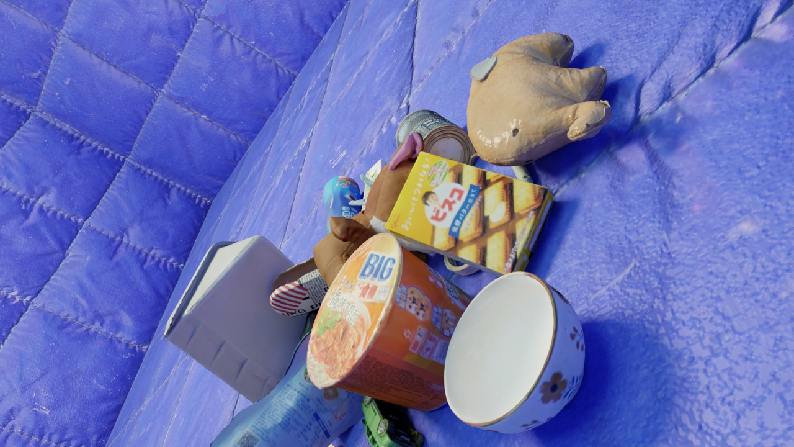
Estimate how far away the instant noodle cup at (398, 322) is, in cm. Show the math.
Endpoints: (390, 234), (352, 392)
Real size ≈ 15.3 cm
Apparent size = √((390 − 352)² + (392 − 234)²) = 163 px
Focal length ≈ 570 px
Distance from the camera = focal length × real size / apparent size = 570 × 15.3 / 163 = 53.5 cm
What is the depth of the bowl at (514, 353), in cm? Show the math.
Endpoints: (514, 272), (514, 434)
Real size ≈ 11.6 cm
Apparent size = 434 − 272 = 162 px
Distance from the camera = focal length × real size / apparent size = 570 × 11.6 / 162 = 40.8 cm
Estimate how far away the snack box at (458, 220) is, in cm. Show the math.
Endpoints: (402, 186), (537, 238)
Real size ≈ 13.6 cm
Apparent size = √((537 − 402)² + (238 − 186)²) = 145 px
Distance from the camera = focal length × real size / apparent size = 570 × 13.6 / 145 = 53.5 cm
